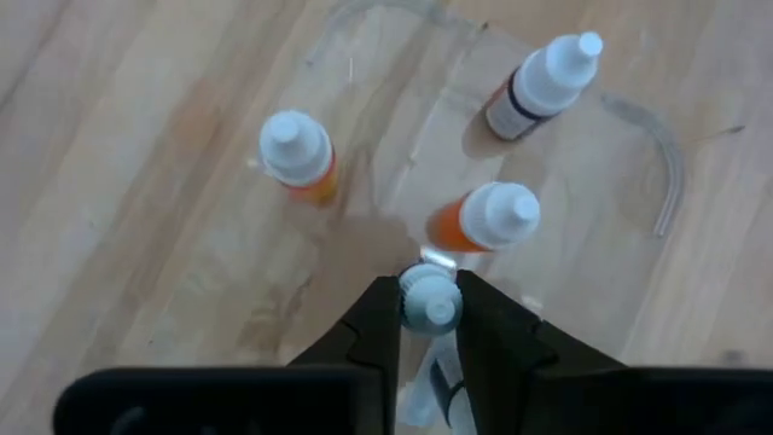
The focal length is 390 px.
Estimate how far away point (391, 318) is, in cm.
7.4
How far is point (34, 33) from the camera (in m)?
0.131
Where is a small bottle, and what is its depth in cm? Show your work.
Location: (540, 90)
Edges: (524, 61), (568, 106)
Size in pixels = sqrt((568 - 524)**2 + (106 - 61)**2) = 63 px
Actual size ~ 1.7 cm
Distance = focal length * actual size / size in pixels = 390 * 1.7 / 63 = 10.5 cm
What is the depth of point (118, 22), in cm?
13.4
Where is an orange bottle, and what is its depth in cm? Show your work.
Location: (489, 219)
Edges: (474, 191), (493, 249)
Size in pixels = sqrt((493 - 474)**2 + (249 - 191)**2) = 61 px
Actual size ~ 1.5 cm
Distance = focal length * actual size / size in pixels = 390 * 1.5 / 61 = 9.6 cm
